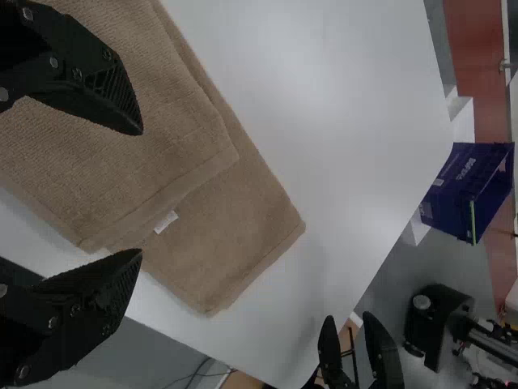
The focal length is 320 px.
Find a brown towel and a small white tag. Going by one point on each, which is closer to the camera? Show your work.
Brown towel: at (95, 181), depth ≈ 26.1 cm
Small white tag: at (171, 216), depth ≈ 31.4 cm
Depths: 26.1 < 31.4
Answer: brown towel
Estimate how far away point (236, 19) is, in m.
0.31
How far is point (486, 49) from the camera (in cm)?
257.8
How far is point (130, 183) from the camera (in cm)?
27.2
